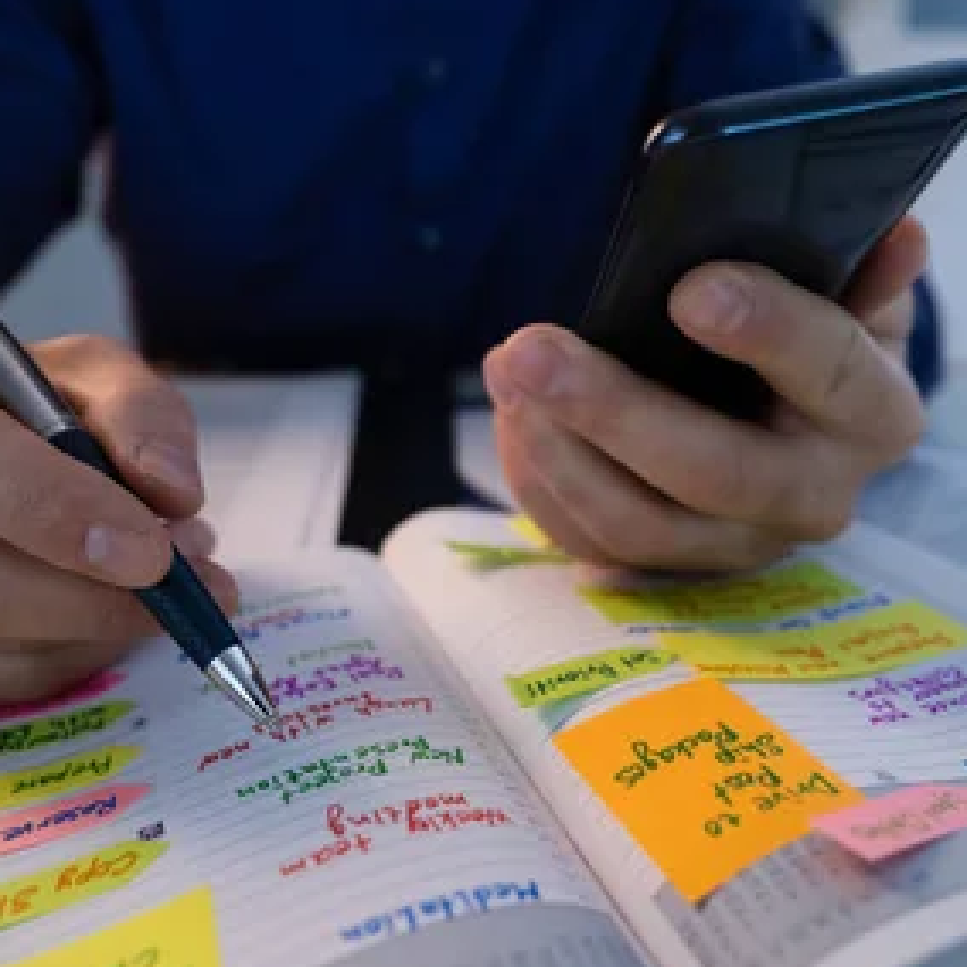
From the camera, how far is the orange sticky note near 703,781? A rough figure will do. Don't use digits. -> twenty-one centimetres
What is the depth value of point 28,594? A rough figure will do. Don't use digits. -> twenty-three centimetres
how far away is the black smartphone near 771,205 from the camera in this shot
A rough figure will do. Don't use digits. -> twenty-four centimetres
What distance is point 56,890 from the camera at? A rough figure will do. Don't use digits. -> nineteen centimetres
